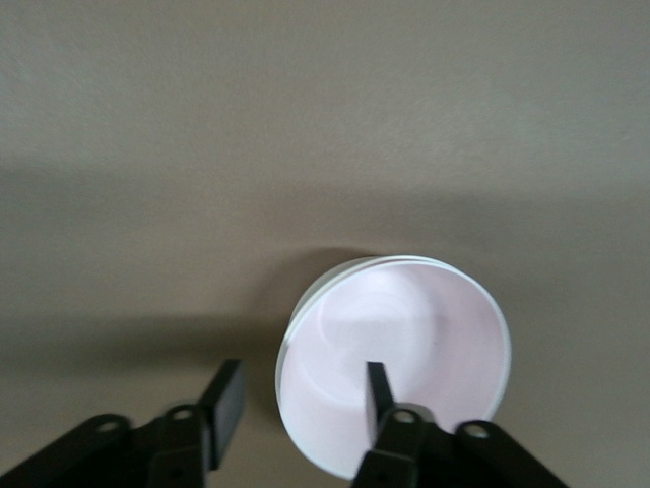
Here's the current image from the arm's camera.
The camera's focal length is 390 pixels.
Query: Report the depth value at the spot at pixel (26, 179).
Result: 183mm
Query: Report the depth value at the spot at pixel (432, 275).
Result: 207mm
Query: Report the depth value at the spot at pixel (568, 471).
Result: 290mm
